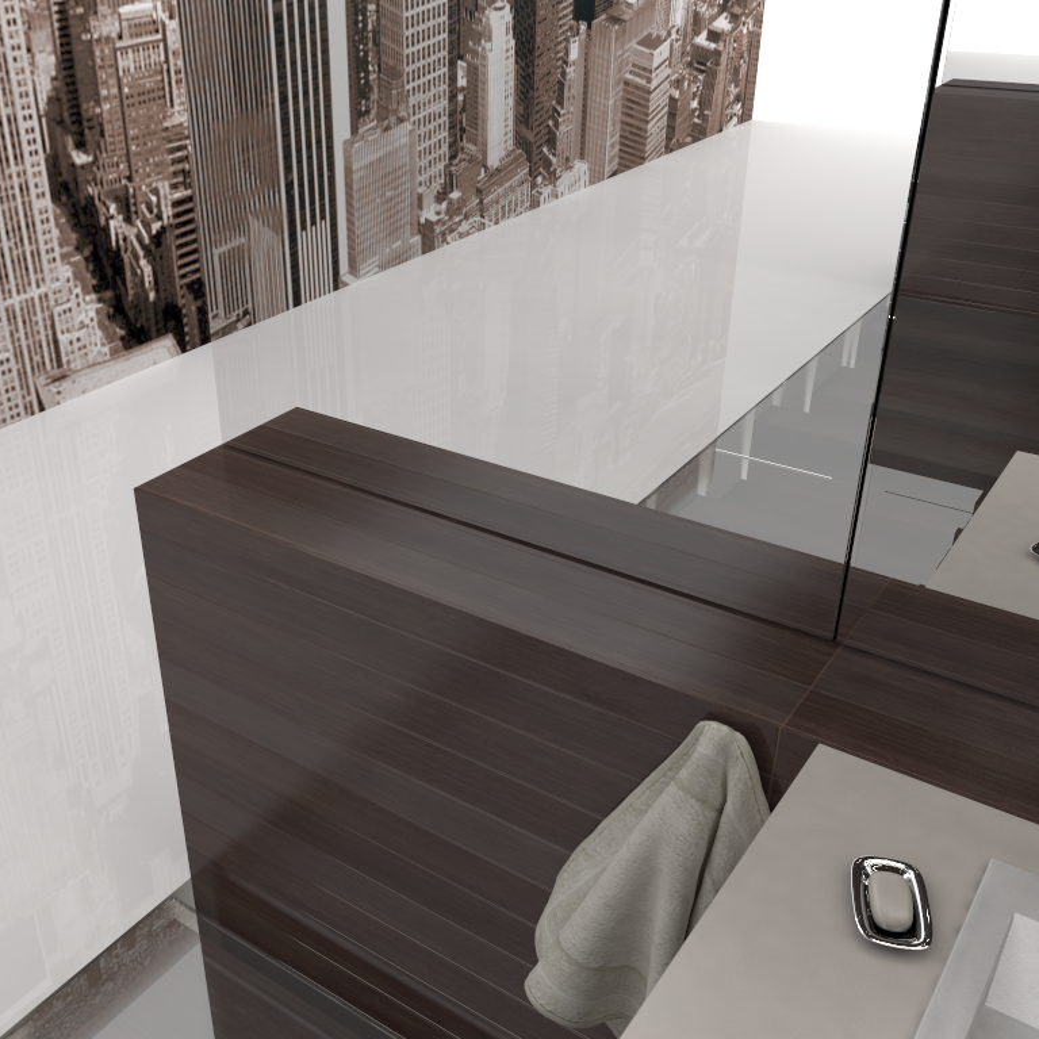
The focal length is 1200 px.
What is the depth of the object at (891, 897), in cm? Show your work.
Opposite edges: (891, 871), (891, 932)
Real size ≈ 5.4 cm
Size in the image = 932 - 871 = 61 px
Distance = focal length · real size / size in the image = 1200 · 5.4 / 61 = 106.2 cm
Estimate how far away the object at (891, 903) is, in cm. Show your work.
Opposite edges: (891, 857), (891, 947)
Real size ≈ 7.9 cm
Size in the image = 947 - 857 = 90 px
Distance = focal length · real size / size in the image = 1200 · 7.9 / 90 = 105.3 cm
